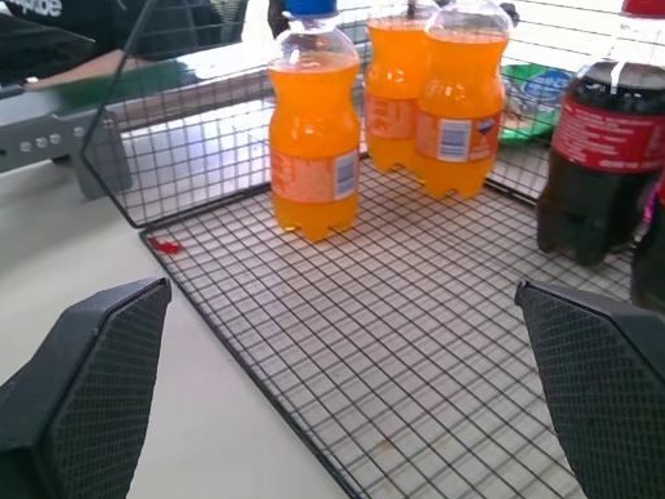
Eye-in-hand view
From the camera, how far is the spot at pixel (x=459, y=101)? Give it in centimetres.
36.4 centimetres.
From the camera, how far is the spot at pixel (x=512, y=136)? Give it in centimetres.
47.9 centimetres.
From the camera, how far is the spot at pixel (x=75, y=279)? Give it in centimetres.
32.7 centimetres.
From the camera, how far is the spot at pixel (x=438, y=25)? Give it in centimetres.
35.6 centimetres.
